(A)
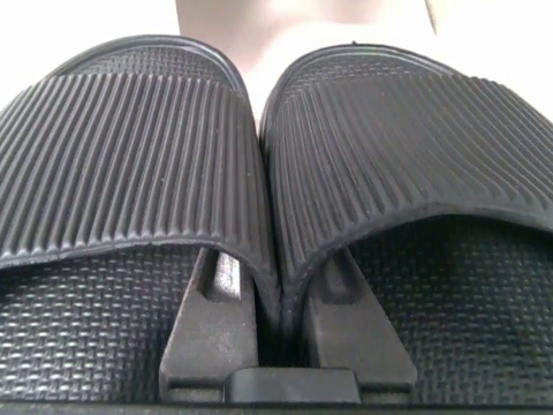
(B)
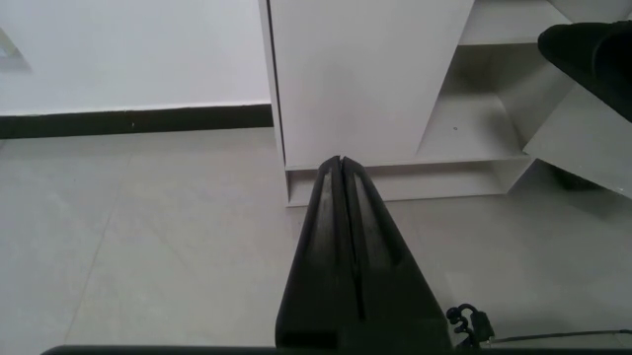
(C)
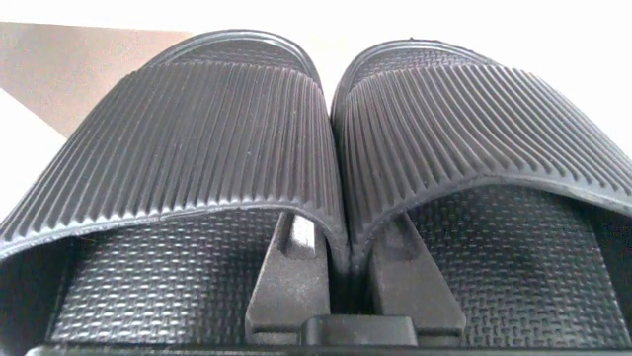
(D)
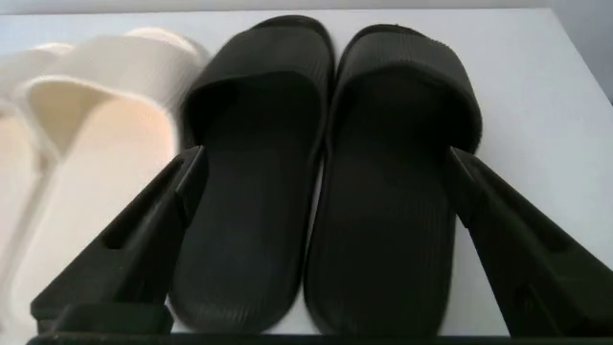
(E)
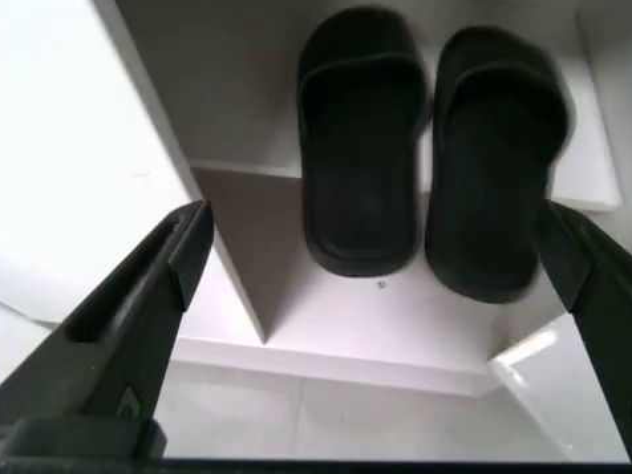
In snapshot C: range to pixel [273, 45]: 16.3 cm.
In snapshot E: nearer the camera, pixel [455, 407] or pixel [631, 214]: Pixel [631, 214].
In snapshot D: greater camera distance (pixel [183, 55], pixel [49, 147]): Pixel [183, 55].
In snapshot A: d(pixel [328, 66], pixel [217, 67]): 4.4 cm.
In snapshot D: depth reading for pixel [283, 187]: 20.4 cm.
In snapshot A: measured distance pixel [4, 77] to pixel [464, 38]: 40.6 cm.
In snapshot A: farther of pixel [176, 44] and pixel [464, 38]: Pixel [464, 38].
